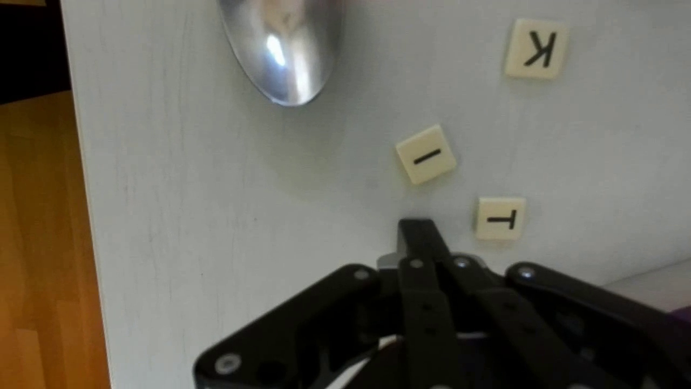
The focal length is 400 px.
Does the white table at column 204, row 227 or the spot at pixel column 641, row 40 sit farther from the camera?
Answer:
The white table at column 204, row 227
Which is further into the scene, the spoon at column 286, row 48 or the spot at pixel column 89, row 34?
Answer:
The spot at pixel column 89, row 34
Give me the depth of the spot at pixel column 543, row 240.
Answer:
170 millimeters
Estimate, in the real 3D scene, the distance from the white table at column 204, row 227 to the spoon at column 286, row 48.
Answer:
88 millimeters
Out of the spot at pixel column 675, row 333 and the spot at pixel column 16, row 167, which is closer in?
Answer:
The spot at pixel column 675, row 333
What distance separates the spot at pixel column 89, row 34 from the spot at pixel column 568, row 366?
Answer:
174 millimeters
Estimate depth: the spot at pixel column 485, row 230.
Answer:
167 millimeters
